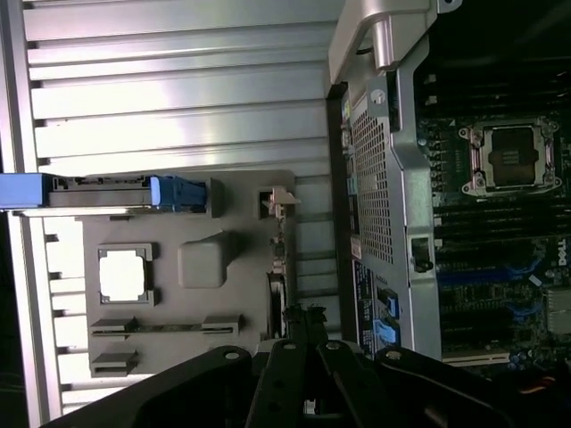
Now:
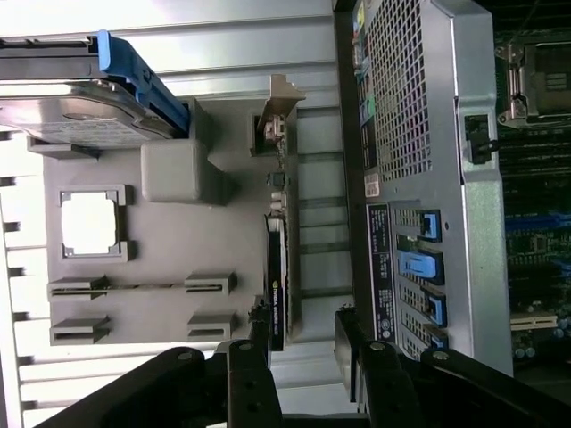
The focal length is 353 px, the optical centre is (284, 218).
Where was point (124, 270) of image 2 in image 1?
[150, 313]
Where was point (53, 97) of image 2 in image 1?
[114, 214]
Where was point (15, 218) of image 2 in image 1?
[58, 269]
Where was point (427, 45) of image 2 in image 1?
[388, 178]
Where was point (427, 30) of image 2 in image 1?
[388, 168]
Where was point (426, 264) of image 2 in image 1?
[389, 332]
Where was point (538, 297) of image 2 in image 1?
[496, 336]
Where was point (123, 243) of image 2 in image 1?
[150, 292]
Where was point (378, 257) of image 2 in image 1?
[362, 303]
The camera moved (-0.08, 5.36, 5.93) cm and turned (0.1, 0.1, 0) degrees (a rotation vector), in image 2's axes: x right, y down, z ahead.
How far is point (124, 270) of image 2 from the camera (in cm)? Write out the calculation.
Same point in image 1: (150, 313)
Lens distortion: small
Without the rotation = (150, 313) rotated by (-0.1, -0.1, 0) degrees = (149, 314)
Shift in y = 314 − 270 = 44 px
Pixels from centre = 314 − 218 = 96 px
Depth = (focal length × move down − pixels from centre × move ahead) / shift = (353 × 5.36 − 96 × 5.93) / 44 = (1892.08 − 569.28) / 44 = 1322.8 / 44 = 30.1 cm
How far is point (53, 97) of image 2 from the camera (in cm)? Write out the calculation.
Same point in image 1: (114, 214)
Lens distortion: small
Without the rotation = (114, 214) rotated by (-0.1, -0.1, 0) degrees = (113, 215)
Shift in y = 215 − 97 = 118 px
Pixels from centre = 215 − 218 = -3 px
Depth = (focal length × move down − pixels from centre × move ahead) / shift = (353 × 5.36 − (-3) × 5.93) / 118 = (1892.08 − (-17.79)) / 118 = 1909.87 / 118 = 16.2 cm
